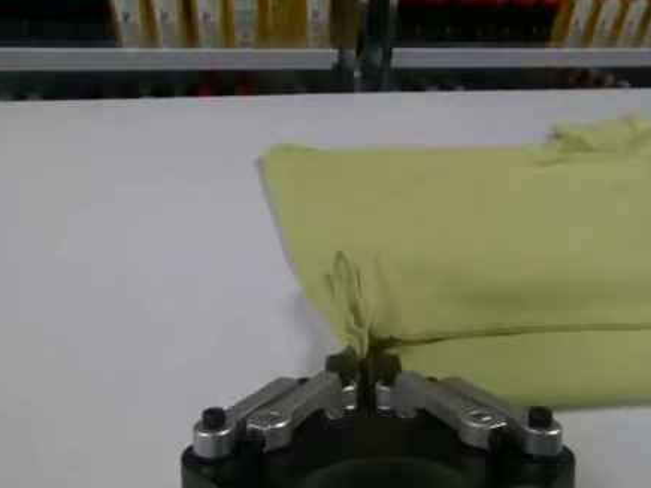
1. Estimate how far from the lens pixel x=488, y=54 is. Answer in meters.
1.086 meters.
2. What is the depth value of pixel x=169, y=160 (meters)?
0.398 meters.
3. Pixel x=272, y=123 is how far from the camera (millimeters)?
473 millimeters.
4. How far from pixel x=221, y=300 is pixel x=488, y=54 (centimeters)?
102.5 centimeters.
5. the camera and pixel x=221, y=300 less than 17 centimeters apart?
No.
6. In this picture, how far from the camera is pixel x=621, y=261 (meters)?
0.308 meters.
